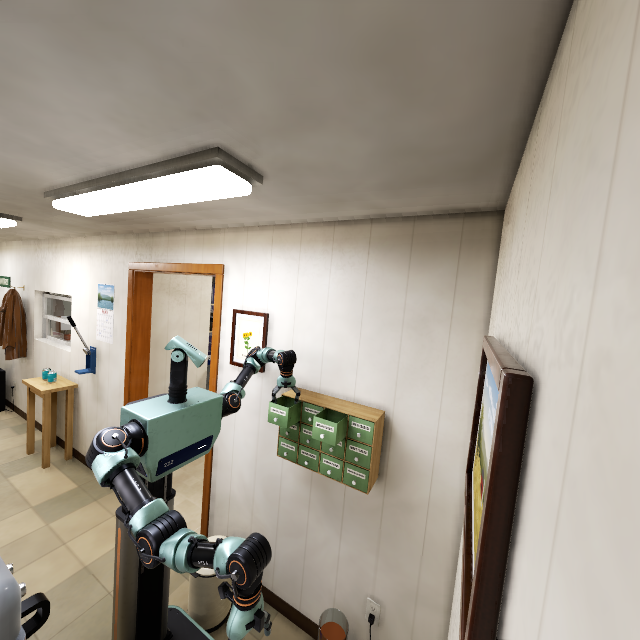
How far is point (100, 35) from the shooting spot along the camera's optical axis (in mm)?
471

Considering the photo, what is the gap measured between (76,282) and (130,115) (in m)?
2.95

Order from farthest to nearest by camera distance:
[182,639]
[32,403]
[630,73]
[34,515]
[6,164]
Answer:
[32,403], [34,515], [182,639], [6,164], [630,73]

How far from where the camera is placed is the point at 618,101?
0.19m

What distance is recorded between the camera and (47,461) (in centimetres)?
273.7

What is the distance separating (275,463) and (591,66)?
1.85 metres

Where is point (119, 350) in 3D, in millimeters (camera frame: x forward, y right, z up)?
(2473, -1785, -272)

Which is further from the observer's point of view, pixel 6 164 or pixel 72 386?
pixel 72 386

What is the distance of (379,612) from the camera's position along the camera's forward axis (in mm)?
1360

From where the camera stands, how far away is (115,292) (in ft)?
8.15

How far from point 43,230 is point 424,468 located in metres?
3.65

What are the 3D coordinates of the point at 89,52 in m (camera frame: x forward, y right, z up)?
(0.508, -0.422, 0.489)

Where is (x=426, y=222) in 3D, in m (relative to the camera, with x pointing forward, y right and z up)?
(1.227, 0.470, 0.431)

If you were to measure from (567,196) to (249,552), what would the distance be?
0.78 metres

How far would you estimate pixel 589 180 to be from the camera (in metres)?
0.22

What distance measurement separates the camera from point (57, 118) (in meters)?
0.73

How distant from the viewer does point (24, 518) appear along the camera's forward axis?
7.064 feet

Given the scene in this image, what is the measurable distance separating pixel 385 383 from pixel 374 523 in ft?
2.31

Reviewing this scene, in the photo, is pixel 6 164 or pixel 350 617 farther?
pixel 350 617

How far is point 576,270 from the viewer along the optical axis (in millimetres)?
224

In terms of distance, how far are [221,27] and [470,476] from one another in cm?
116.1

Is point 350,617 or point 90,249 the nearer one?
point 350,617

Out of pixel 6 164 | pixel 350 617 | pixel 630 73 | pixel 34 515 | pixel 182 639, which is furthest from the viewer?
pixel 34 515
